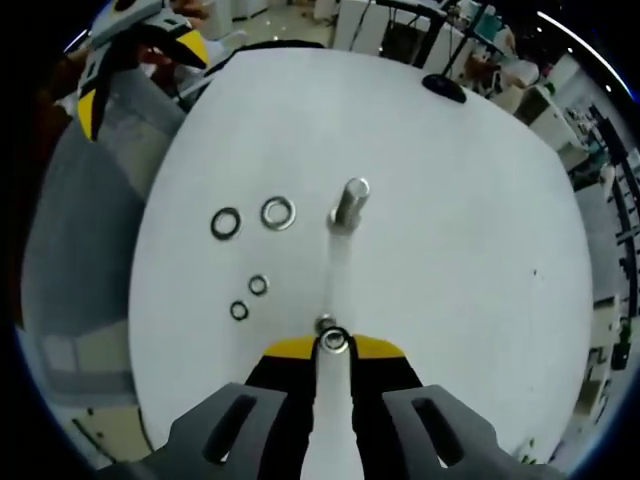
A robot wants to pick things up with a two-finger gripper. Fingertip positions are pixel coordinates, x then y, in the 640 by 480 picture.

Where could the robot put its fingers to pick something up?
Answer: [[338, 192], [362, 221]]

